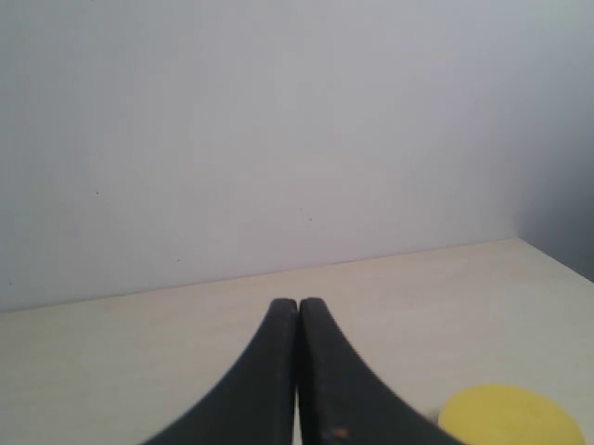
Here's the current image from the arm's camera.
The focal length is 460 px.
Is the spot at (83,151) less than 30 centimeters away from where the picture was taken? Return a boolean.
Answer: False
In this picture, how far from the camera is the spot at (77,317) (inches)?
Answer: ~25.9 inches
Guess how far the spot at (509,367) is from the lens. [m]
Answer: ~0.481 meters
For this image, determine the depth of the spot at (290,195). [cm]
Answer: ~71.5 centimeters
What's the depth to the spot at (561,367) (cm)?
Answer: ~47.5 centimeters
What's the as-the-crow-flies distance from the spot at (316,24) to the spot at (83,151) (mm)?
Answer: ~367 millimeters
